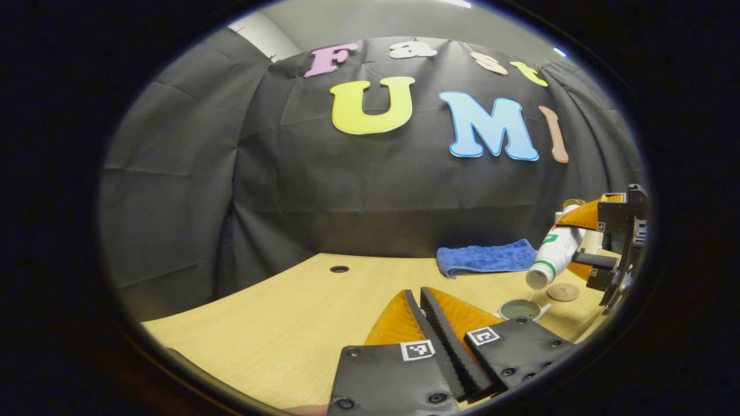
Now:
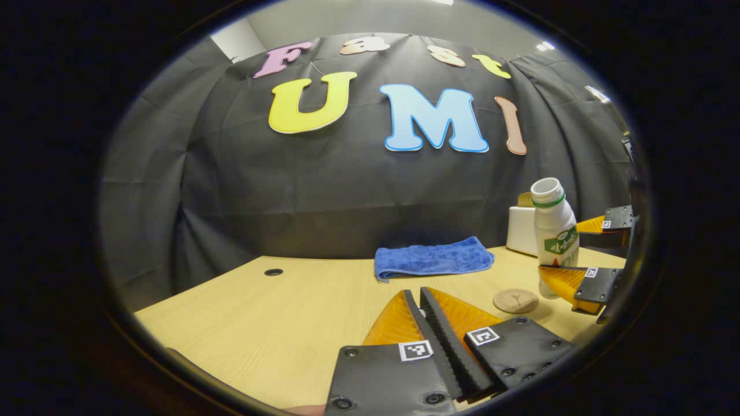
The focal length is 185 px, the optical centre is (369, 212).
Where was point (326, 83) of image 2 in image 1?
[386, 87]
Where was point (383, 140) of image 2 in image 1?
[448, 145]
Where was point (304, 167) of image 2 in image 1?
[373, 168]
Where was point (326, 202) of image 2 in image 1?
[395, 202]
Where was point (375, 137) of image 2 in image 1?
[439, 142]
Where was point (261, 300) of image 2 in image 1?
[336, 295]
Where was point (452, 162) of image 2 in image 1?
[508, 168]
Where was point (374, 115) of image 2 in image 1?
[435, 120]
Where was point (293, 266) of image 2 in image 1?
[358, 263]
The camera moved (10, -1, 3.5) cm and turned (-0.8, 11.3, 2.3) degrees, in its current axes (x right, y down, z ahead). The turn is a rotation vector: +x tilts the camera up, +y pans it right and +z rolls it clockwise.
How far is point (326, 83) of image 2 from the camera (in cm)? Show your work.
Same point in image 1: (386, 87)
Lens distortion: too large to triangulate
Depth ≈ 56.8 cm
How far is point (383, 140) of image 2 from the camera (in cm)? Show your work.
Same point in image 1: (448, 145)
Lens distortion: too large to triangulate
Depth ≈ 57.6 cm
